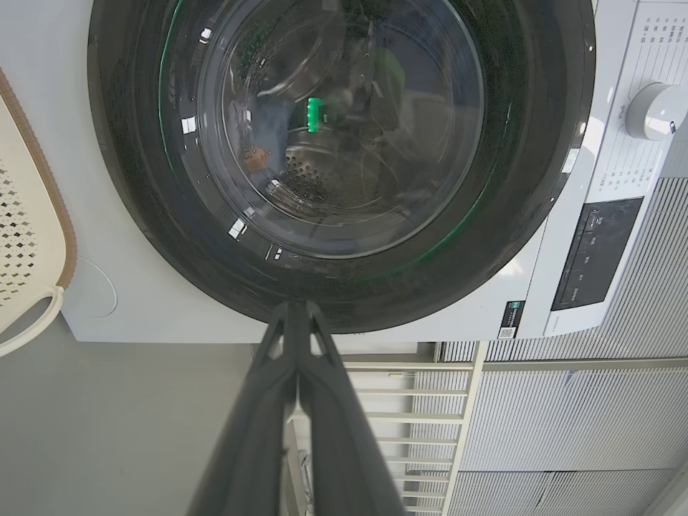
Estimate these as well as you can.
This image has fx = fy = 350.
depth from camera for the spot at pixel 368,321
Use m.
0.418 metres
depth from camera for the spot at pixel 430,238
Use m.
0.396 metres
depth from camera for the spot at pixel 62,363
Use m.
0.506 metres
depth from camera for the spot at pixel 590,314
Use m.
0.470 metres
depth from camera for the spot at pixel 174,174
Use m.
0.341 metres
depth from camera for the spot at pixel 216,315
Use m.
0.470 metres
